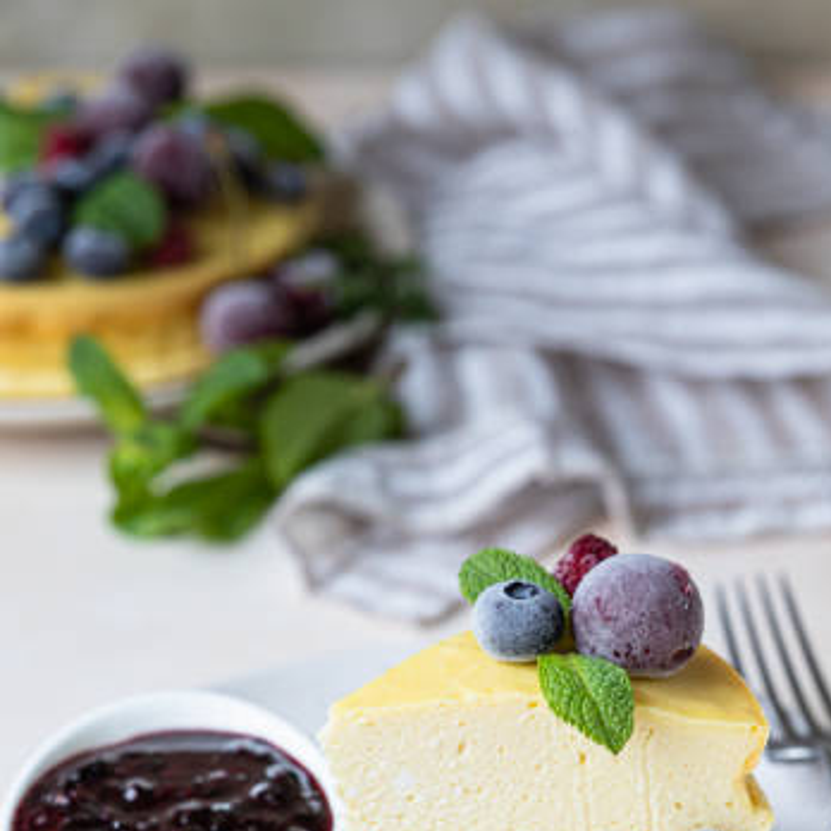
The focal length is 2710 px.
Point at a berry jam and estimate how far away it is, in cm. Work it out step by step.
Position in the image: (173, 817)
Edges: (13, 829), (328, 808)
Size in pixels = √((328 - 13)² + (829 - 808)²) = 316 px
Physical size ≈ 5.7 cm
Distance from the camera = focal length × physical size / size in pixels = 2710 × 5.7 / 316 = 48.9 cm
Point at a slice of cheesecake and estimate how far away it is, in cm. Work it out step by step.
Position in the image: (533, 772)
Edges: (333, 777), (758, 758)
Size in pixels = √((758 - 333)² + (777 - 758)²) = 425 px
Physical size ≈ 7.2 cm
Distance from the camera = focal length × physical size / size in pixels = 2710 × 7.2 / 425 = 45.9 cm
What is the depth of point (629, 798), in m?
0.45
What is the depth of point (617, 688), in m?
0.44
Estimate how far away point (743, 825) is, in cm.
45.7
